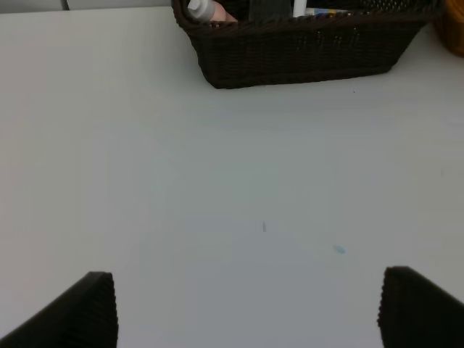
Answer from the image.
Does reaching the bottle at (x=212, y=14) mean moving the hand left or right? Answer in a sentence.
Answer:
Horizontally, the bottle at (x=212, y=14) is offset from the gripper to the left.
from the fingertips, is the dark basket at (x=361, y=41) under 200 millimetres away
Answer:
no
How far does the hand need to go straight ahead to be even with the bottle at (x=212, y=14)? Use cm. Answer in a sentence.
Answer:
In the gripper's forward direction, the gap from the tips to the bottle at (x=212, y=14) measures 35.3 centimetres.
